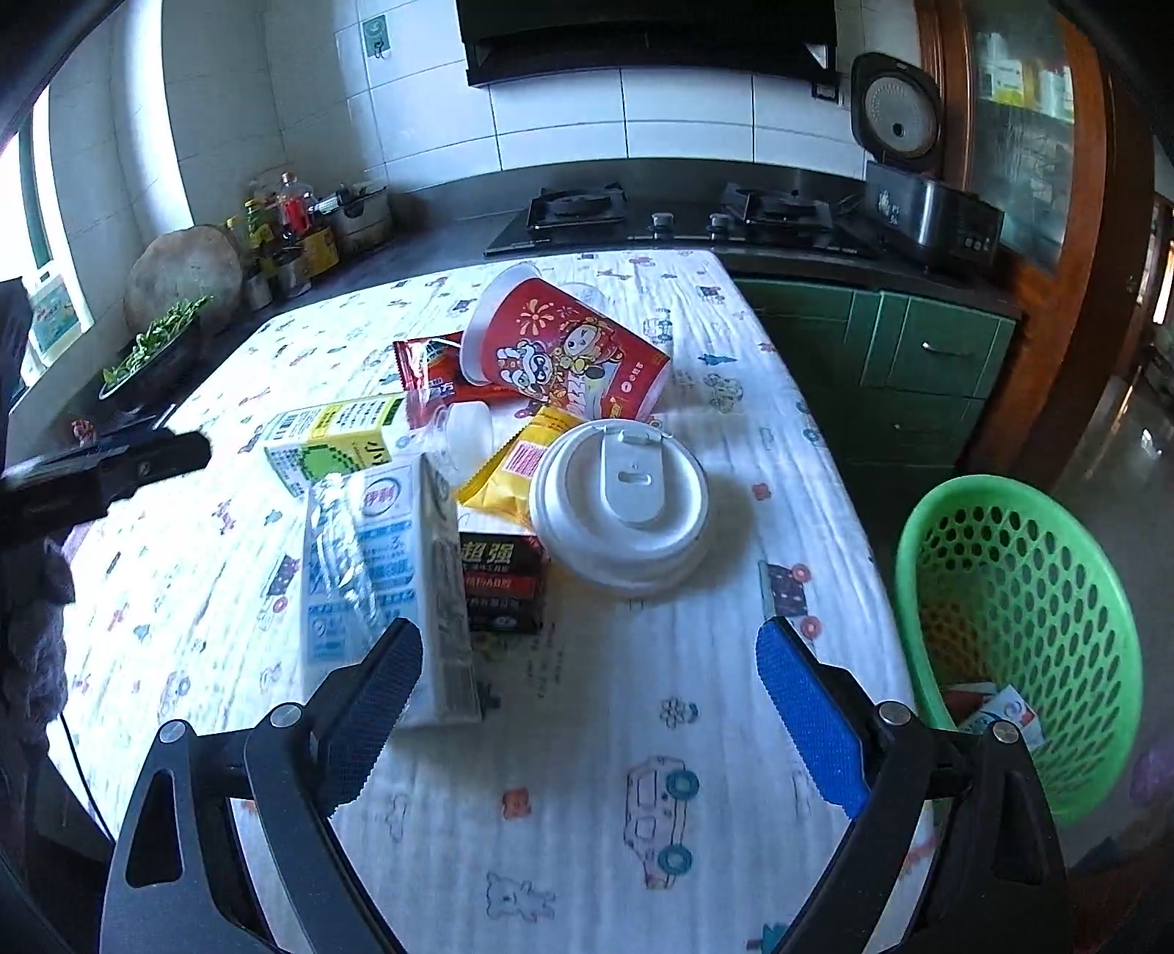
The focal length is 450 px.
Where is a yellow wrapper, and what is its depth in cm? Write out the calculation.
Pixel: (499, 488)
Opposite edges: (492, 512), (545, 406)
Apparent span = √((545 − 492)² + (512 − 406)²) = 119 px
Real span ≈ 6.7 cm
Distance from the camera = focal length × real span / apparent span = 450 × 6.7 / 119 = 25.3 cm
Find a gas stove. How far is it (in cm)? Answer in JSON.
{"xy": [601, 216], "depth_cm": 77.4}
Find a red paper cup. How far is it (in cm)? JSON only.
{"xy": [536, 339], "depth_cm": 25.1}
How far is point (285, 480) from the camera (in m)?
0.26
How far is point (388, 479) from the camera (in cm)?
17.2
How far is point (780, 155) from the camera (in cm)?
83.0
